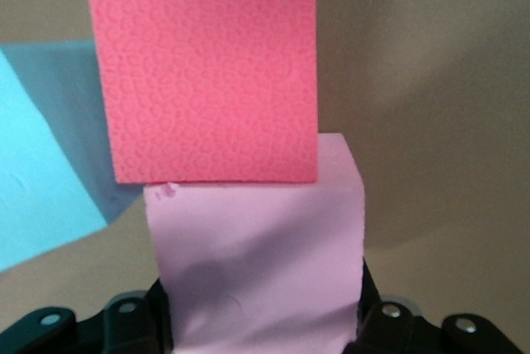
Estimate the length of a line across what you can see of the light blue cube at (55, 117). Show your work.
Physical size ~ 6.6 cm
Edges: (55, 42), (55, 247)
Size in the image = 247 - 42 = 205 px
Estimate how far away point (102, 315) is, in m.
0.111
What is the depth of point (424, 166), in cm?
17.1
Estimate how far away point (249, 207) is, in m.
0.114
